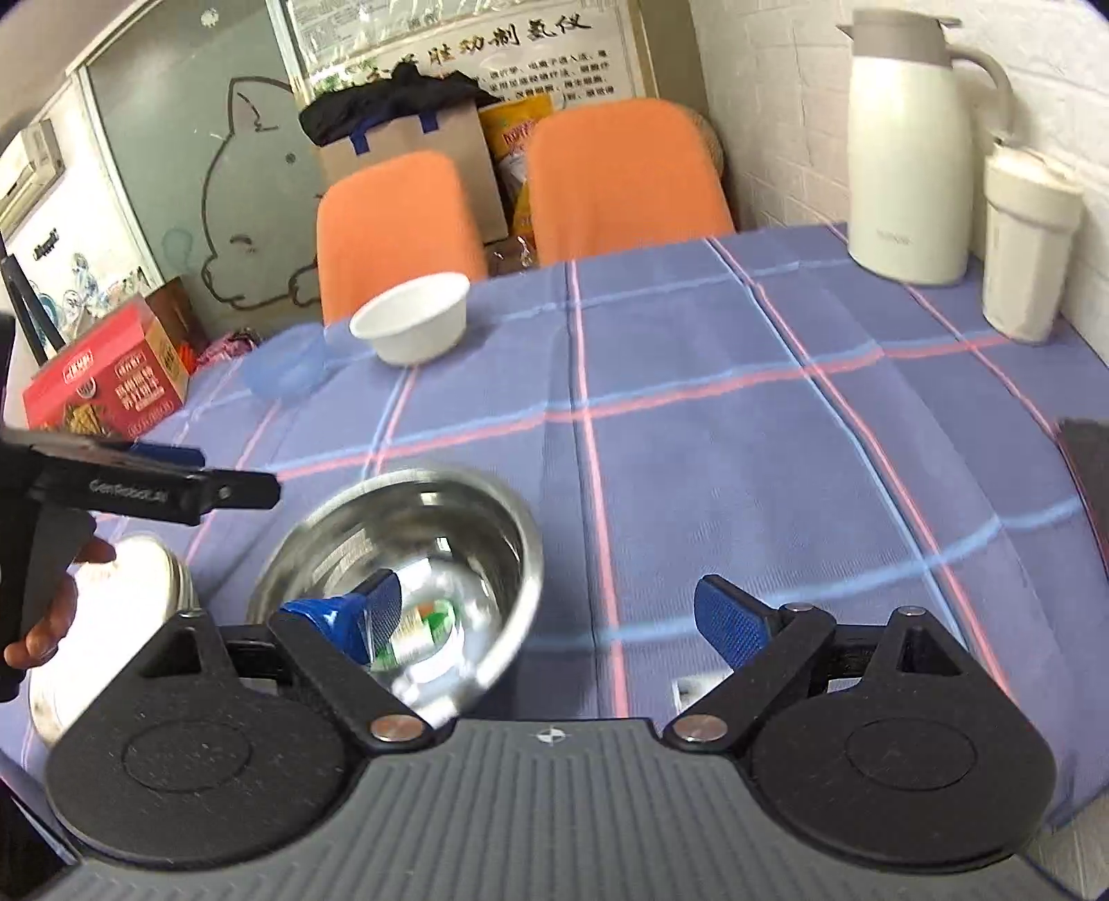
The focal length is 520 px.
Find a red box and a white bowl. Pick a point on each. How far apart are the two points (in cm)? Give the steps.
Red box: pixel (117, 380), depth ≈ 46.8 cm
White bowl: pixel (421, 330), depth ≈ 40.1 cm
Gap across the image ≈ 43.8 cm
Depth gap = 46.8 - 40.1 = 6.7 cm
Total distance = sqrt(gap across the image^2 + depth gap^2) = sqrt(43.8^2 + 6.7^2) = 44.3 cm
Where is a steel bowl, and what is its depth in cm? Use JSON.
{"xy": [456, 533], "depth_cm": 24.7}
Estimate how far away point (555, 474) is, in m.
0.292
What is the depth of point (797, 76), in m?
0.610
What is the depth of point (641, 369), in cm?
35.3
